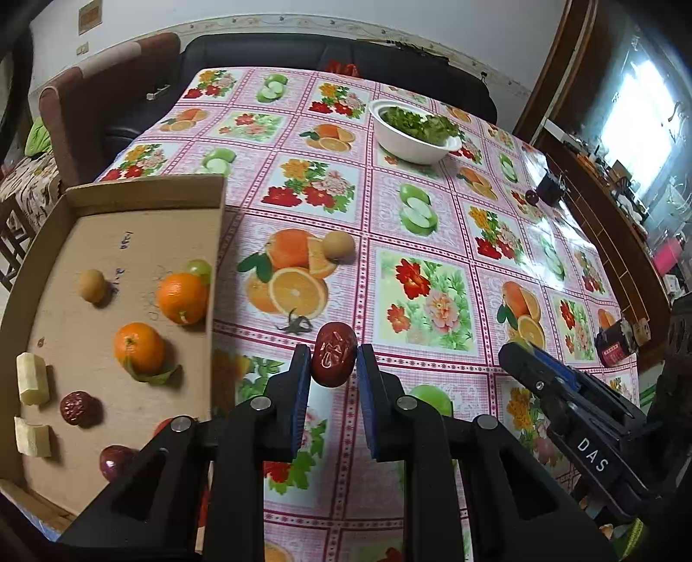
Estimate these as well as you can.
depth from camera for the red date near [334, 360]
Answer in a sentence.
Its depth is about 11.5 cm.
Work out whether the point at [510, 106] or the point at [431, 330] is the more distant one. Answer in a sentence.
The point at [510, 106] is farther.
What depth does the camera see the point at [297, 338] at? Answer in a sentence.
I'd say 18.5 cm.
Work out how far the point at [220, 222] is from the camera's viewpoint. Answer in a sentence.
The point at [220, 222] sits about 18.1 cm away.
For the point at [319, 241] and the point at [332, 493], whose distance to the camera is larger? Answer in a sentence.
The point at [319, 241] lies farther out.
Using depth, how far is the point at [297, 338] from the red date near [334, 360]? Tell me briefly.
roughly 7.4 cm
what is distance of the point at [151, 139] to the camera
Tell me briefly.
Somewhere near 28.8 cm.
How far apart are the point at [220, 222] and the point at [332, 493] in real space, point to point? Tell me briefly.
20.1 cm or so.
